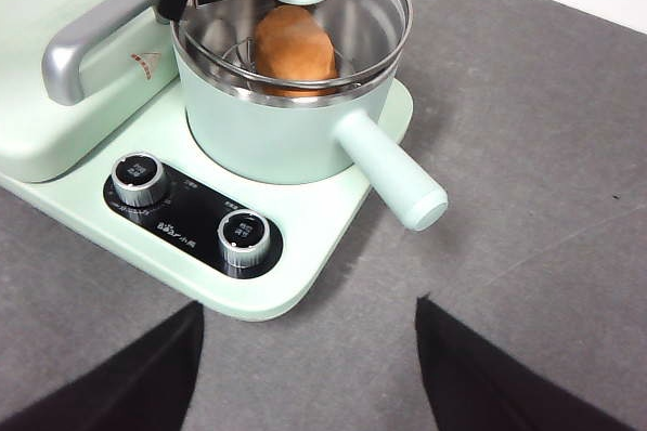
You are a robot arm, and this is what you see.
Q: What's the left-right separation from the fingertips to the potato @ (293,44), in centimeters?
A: About 1.1 centimeters left, I think.
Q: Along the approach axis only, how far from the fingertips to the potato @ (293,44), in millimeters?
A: About 234 millimeters along the axis.
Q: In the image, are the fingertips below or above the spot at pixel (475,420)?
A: In the image, the fingertips are above the spot at pixel (475,420).
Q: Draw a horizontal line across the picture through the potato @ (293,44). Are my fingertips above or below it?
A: The fingertips appear below the potato @ (293,44) in the picture.
